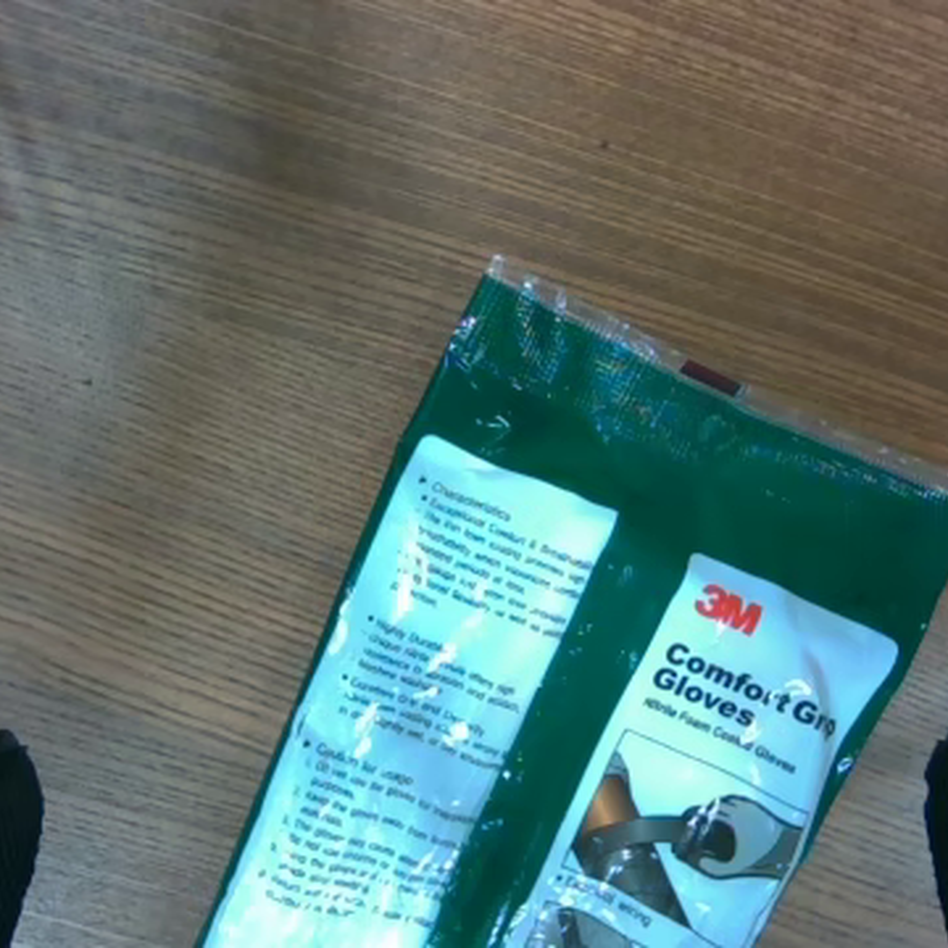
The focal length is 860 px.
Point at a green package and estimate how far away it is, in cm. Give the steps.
Pixel: (649, 570)
Edges: (339, 597), (820, 824)
Span in the image = √((820 - 339)² + (824 - 597)²) = 532 px
Physical span ≈ 13.4 cm
Depth = focal length × physical span / span in the image = 860 × 13.4 / 532 = 21.7 cm
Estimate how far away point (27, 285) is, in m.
0.210
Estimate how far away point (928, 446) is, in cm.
22.5
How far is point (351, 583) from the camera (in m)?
0.207
